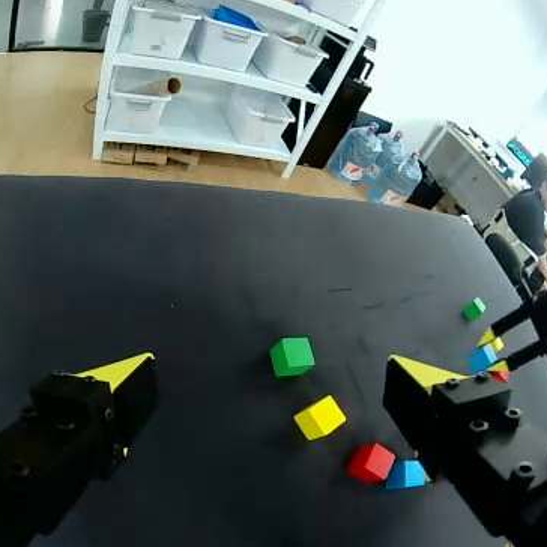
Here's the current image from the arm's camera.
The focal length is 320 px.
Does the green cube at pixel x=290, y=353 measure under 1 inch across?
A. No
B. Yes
A
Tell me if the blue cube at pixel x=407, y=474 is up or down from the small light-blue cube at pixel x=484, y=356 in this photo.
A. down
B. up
A
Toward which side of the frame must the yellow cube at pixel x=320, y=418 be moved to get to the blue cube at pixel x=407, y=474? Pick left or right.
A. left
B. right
B
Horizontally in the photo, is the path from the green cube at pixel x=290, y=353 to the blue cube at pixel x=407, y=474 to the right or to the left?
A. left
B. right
B
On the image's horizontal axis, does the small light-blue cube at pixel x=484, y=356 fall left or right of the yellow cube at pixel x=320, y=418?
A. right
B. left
A
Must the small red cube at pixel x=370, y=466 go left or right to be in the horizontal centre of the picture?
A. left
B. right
A
